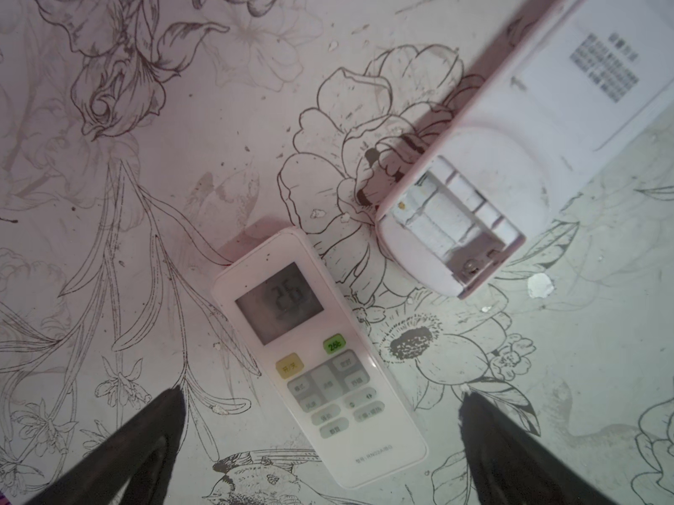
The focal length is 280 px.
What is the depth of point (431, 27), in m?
0.122
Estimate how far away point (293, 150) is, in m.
0.140
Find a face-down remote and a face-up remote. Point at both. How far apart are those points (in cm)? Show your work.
Face-down remote: at (522, 144), depth ~ 11.0 cm
Face-up remote: at (316, 371), depth ~ 14.5 cm
Gap across the image ~ 12.6 cm
Depth gap = 14.5 - 11.0 = 3.5 cm
Total distance = sqrt(gap across the image**2 + depth gap**2) = sqrt(12.6**2 + 3.5**2) = 13.1 cm
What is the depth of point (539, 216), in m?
0.112
